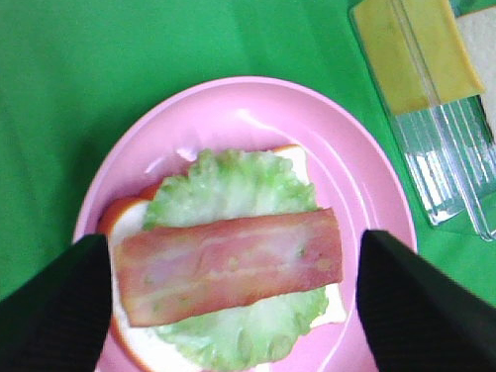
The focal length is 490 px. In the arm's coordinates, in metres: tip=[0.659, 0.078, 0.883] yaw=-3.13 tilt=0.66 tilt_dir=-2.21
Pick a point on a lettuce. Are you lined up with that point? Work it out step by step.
Lettuce: pixel (229, 184)
Where the gripper would land, going straight down: (116, 239)
Gap right in the image: about 0.059 m
Gap up in the image: about 0.027 m
Image right, in the arm's axes = (cos(yaw), sin(yaw)) = (cos(-3.13), sin(-3.13)) = (-1.000, -0.012)
Image up, in the arm's axes = (-sin(yaw), cos(yaw)) = (0.012, -1.000)
Move = gap right * image right + gap up * image up = 0.059 * (-1.000, -0.012) + 0.027 * (0.012, -1.000) = (-0.059, -0.028) m
Goal = tip + move = (0.659, 0.078) + (-0.059, -0.028) = (0.600, 0.050) m
Distance to move = sqrt((-0.059)^2 + (-0.028)^2) = 0.065 m
Lined up (within 0.02 m)? 0.065 >= 0.02, so no
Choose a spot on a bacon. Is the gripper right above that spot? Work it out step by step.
Bacon: pixel (176, 273)
Where the gripper would land, going straight down: (116, 239)
Gap right in the image: about 0.029 m
Gap up in the image: about -0.016 m
Image right, in the arm's axes = (cos(yaw), sin(yaw)) = (cos(-3.13), sin(-3.13)) = (-1.000, -0.012)
Image up, in the arm's axes = (-sin(yaw), cos(yaw)) = (0.012, -1.000)
Move = gap right * image right + gap up * image up = 0.029 * (-1.000, -0.012) + (-0.016) * (0.012, -1.000) = (-0.029, 0.016) m
Goal = tip + move = (0.659, 0.078) + (-0.029, 0.016) = (0.630, 0.094) m
Distance to move = sqrt((-0.029)^2 + 0.016^2) = 0.033 m
Lined up (within 0.02 m)? 0.033 >= 0.02, so no
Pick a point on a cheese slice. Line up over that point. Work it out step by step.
Cheese slice: pixel (411, 88)
Where the gripper would land, going straight down: (116, 239)
Gap right in the image: about 0.195 m
Gap up in the image: about 0.098 m
Image right, in the arm's axes = (cos(yaw), sin(yaw)) = (cos(-3.13), sin(-3.13)) = (-1.000, -0.012)
Image up, in the arm's axes = (-sin(yaw), cos(yaw)) = (0.012, -1.000)
Move = gap right * image right + gap up * image up = 0.195 * (-1.000, -0.012) + 0.098 * (0.012, -1.000) = (-0.194, -0.100) m
Goal = tip + move = (0.659, 0.078) + (-0.194, -0.100) = (0.465, -0.022) m
Distance to move = sqrt((-0.194)^2 + (-0.100)^2) = 0.218 m
Lined up before the move (within 0.02 m)? 0.218 >= 0.02, so no
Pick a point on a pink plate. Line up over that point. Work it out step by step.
Pink plate: pixel (250, 113)
Where the gripper would land, going straight down: (116, 239)
Gap right in the image: about 0.080 m
Gap up in the image: about 0.071 m
Image right, in the arm's axes = (cos(yaw), sin(yaw)) = (cos(-3.13), sin(-3.13)) = (-1.000, -0.012)
Image up, in the arm's axes = (-sin(yaw), cos(yaw)) = (0.012, -1.000)
Move = gap right * image right + gap up * image up = 0.080 * (-1.000, -0.012) + 0.071 * (0.012, -1.000) = (-0.079, -0.072) m
Goal = tip + move = (0.659, 0.078) + (-0.079, -0.072) = (0.580, 0.006) m
Distance to move = sqrt((-0.079)^2 + (-0.072)^2) = 0.107 m
Lined up before the move (within 0.02 m)? 0.107 >= 0.02, so no
